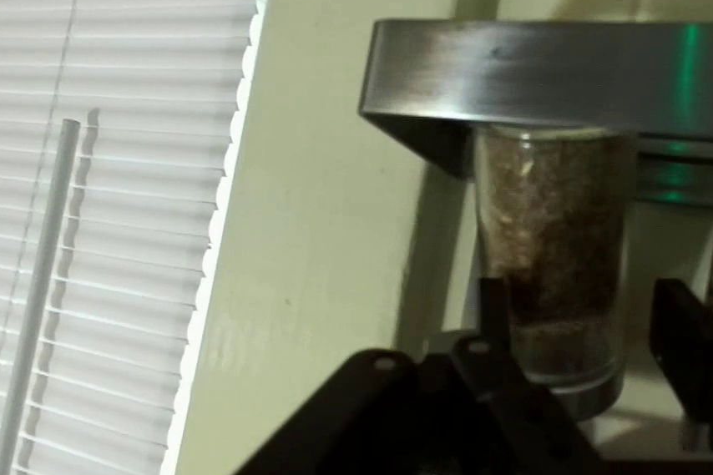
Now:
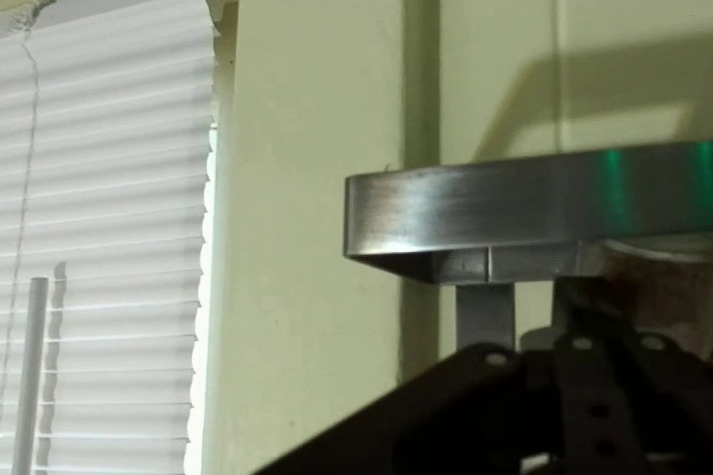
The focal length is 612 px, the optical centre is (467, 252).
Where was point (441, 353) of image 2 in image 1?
[457, 255]
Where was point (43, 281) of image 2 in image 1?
[75, 125]
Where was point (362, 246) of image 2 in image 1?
[380, 104]
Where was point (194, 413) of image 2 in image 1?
[204, 282]
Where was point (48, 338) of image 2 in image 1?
[74, 183]
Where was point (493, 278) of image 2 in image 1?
hidden
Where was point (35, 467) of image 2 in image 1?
[48, 307]
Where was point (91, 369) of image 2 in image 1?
[111, 221]
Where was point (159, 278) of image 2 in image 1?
[188, 140]
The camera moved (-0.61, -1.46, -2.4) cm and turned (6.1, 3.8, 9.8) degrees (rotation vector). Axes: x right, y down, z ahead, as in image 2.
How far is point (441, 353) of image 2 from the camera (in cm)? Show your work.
In image 1: (457, 255)
Lens distortion: small
Without the rotation = (457, 255) rotated by (-6.1, -3.8, -9.8) degrees = (423, 325)
Parallax in y = 325 - 353 = -28 px
Pixels from centre = 325 - 252 = 73 px
Depth = (focal length * move down - pixels from centre * move ahead) / parallax = (612 * (-1.46) - 73 * (-2.4)) / (-28) = (-893.52 - (-175.2)) / (-28) = -718.32 / (-28) = 25.7 cm
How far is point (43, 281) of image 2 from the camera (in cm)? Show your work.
In image 1: (75, 125)
Lens distortion: small
Without the rotation = (75, 125) rotated by (-6.1, -3.8, -9.8) degrees = (9, 261)
Parallax in x = 9 - 43 = -34 px
Pixels from centre = 9 - 467 = -458 px
Depth = (focal length * move right - pixels from centre * move ahead) / parallax = (612 * (-0.61) - (-458) * (-2.4)) / (-34) = (-373.32 - 1099.2) / (-34) = -1472.52 / (-34) = 43.3 cm
